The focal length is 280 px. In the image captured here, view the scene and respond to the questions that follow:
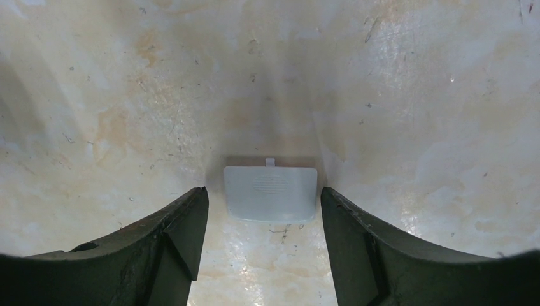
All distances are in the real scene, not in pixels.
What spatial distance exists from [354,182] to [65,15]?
0.521 ft

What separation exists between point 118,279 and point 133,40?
10.6cm

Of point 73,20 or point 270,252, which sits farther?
point 270,252

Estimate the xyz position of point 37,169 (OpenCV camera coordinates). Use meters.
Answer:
(-0.138, 0.009, 0.161)

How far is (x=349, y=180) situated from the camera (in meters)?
0.146

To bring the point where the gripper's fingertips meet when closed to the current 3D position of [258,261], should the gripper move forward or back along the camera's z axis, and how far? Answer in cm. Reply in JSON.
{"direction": "forward", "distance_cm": 2.9}

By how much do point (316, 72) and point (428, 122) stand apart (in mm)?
58

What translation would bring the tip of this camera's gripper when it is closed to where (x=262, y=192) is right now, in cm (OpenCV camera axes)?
(-0.1, 0.0, 0.3)

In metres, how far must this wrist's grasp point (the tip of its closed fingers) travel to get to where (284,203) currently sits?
0.014

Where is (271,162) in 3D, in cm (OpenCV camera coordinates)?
(0.1, 0.4, 14.6)

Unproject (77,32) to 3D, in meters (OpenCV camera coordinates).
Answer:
(-0.089, -0.056, 0.125)

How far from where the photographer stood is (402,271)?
6.0 cm

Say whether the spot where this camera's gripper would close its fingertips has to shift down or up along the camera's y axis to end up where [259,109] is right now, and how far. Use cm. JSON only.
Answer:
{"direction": "up", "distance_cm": 4.2}

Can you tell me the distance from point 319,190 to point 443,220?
71mm

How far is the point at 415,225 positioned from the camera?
15.5cm

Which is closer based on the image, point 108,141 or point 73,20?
point 73,20

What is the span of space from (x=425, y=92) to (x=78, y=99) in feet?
0.556

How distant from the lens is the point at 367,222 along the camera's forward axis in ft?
0.310

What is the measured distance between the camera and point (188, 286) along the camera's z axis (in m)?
0.116

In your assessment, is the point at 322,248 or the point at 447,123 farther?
the point at 322,248

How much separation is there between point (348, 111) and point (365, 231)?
0.205 ft

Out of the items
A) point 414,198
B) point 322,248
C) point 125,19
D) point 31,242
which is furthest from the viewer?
point 31,242

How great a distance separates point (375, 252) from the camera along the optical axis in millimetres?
76

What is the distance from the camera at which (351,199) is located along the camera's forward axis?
151 mm

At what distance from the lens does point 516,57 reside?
0.114 metres

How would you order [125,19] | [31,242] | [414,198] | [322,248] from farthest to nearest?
[31,242], [322,248], [414,198], [125,19]

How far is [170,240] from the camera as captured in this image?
0.304 ft
